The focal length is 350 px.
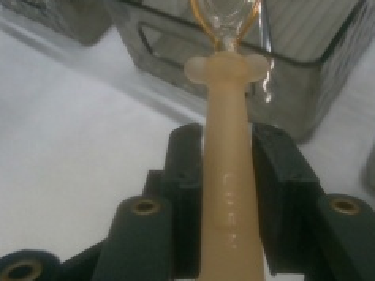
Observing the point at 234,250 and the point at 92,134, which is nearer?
the point at 234,250

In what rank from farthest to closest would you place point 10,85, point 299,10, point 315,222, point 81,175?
point 10,85 → point 299,10 → point 81,175 → point 315,222

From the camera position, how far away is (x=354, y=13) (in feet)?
0.52

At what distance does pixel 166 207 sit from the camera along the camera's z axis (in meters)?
0.07

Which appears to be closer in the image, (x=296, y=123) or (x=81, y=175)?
(x=296, y=123)

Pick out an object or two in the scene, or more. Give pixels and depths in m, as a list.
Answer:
- small spoon [228, 175]: 0.079 m

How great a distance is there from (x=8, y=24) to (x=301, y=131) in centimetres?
30.8

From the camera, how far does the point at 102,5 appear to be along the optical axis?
0.944 ft

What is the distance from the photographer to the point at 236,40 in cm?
9.8

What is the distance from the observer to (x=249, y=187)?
8.1cm

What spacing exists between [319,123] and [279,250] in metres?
0.16

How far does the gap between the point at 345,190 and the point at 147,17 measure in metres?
0.15

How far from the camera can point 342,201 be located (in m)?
0.07

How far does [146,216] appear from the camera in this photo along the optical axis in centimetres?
6.6

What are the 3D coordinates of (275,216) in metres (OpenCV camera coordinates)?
(0.019, 0.016, 0.073)

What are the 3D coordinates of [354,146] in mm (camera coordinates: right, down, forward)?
(102, 3, 207)

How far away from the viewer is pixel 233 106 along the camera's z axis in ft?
0.28
